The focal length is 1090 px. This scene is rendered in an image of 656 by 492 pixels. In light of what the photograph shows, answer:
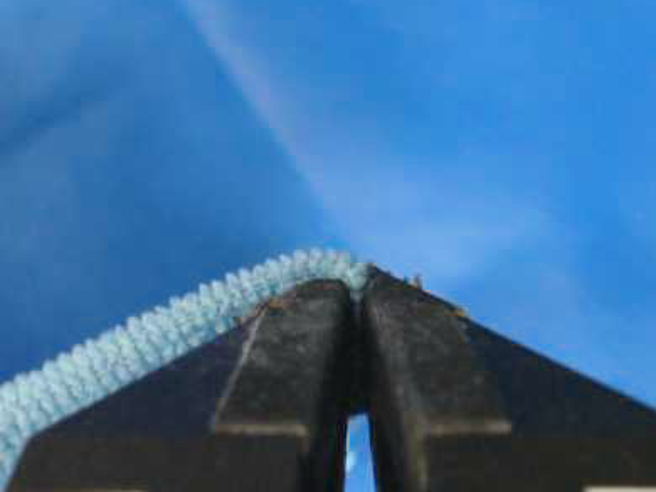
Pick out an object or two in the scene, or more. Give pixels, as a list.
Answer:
- hem [64,396]

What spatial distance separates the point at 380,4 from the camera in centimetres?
32.4

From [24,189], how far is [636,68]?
183 millimetres

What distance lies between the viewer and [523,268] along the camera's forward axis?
12.35 inches

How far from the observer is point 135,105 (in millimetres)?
305

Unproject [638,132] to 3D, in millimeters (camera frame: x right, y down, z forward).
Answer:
(93, -34, 328)

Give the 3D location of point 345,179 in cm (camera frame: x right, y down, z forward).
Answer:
(0.5, -1.9, 31.1)

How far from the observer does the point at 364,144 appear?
314 millimetres

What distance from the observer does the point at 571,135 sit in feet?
1.064

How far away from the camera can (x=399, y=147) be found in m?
0.316

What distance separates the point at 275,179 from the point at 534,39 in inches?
3.57

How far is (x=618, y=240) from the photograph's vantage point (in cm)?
32.0

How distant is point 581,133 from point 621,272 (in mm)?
43

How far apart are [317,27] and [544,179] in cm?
8.0

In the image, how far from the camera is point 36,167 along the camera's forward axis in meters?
0.297
